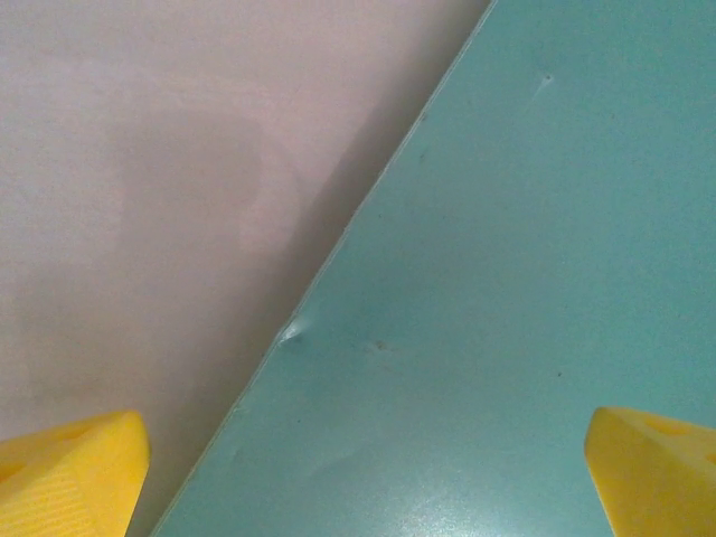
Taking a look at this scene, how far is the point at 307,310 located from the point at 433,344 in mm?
38

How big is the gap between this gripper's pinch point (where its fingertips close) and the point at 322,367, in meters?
0.019

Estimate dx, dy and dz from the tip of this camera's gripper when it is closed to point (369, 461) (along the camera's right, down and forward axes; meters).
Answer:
(0.001, 0.018, 0.027)

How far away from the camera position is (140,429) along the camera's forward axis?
0.303 feet

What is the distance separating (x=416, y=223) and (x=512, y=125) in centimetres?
3.6

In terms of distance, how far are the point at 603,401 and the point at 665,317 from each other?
3.7cm

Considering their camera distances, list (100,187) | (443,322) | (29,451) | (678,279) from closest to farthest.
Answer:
(29,451) → (100,187) → (443,322) → (678,279)

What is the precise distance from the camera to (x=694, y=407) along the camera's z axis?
6.72 inches

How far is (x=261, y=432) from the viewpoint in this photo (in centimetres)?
10.3

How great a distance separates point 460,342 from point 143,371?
8.2 cm

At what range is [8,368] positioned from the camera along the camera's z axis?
0.095m

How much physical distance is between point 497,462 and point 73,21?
159 mm

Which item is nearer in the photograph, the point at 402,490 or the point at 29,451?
the point at 29,451

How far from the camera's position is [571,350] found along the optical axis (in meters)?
0.140

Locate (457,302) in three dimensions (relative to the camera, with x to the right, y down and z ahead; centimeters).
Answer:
(2.6, 0.9, 11.8)

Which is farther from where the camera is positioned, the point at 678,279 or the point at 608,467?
the point at 678,279

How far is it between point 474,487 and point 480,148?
0.103m

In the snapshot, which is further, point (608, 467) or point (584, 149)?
point (584, 149)

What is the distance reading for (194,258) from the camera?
10.3cm

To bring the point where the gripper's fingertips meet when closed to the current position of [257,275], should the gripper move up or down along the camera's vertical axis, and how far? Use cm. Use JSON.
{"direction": "up", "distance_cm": 3.3}

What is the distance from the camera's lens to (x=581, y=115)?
0.118 metres

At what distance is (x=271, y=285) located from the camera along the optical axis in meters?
0.110

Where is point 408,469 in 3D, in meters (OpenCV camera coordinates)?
(0.015, 0.058, 0.127)

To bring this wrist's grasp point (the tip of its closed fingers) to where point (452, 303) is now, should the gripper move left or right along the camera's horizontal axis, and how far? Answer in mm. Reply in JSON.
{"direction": "right", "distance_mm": 23}

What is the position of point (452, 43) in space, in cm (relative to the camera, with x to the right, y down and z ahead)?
(2.4, -5.8, 11.3)

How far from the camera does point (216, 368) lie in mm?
110

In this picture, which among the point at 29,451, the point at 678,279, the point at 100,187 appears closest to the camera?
the point at 29,451
